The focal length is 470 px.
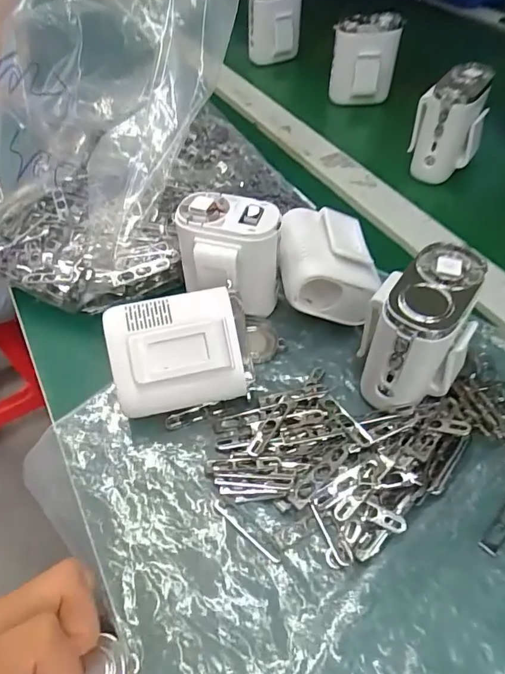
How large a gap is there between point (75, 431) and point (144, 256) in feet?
0.43

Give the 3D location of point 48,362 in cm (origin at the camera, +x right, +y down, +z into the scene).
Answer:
(-16.2, 2.1, 36.7)

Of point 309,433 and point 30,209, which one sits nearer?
point 309,433

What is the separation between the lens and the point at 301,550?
24.2 cm

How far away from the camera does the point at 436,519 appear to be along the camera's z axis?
0.808ft

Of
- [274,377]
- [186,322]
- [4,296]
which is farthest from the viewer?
[4,296]

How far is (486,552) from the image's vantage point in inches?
9.52

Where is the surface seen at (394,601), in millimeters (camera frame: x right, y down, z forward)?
(67, 125, 224)

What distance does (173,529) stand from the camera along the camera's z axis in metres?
0.25

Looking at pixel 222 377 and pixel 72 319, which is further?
pixel 72 319

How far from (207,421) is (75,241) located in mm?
169

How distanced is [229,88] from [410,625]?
56.5 centimetres

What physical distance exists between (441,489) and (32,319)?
30.7cm

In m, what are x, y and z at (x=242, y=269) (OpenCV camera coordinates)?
(-0.007, -0.042, 0.297)

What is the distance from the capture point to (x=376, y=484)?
0.25 m

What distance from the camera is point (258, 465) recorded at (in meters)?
0.27

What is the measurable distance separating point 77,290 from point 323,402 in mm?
190

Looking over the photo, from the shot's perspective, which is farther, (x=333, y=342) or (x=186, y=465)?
(x=333, y=342)

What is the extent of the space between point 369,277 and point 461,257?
0.06 meters

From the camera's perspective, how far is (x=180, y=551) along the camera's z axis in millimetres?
242

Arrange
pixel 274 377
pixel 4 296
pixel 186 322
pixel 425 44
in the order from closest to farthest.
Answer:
pixel 186 322 → pixel 274 377 → pixel 425 44 → pixel 4 296

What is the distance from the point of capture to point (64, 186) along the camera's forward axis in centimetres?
38.5

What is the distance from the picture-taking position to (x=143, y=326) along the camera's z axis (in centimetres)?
26.8
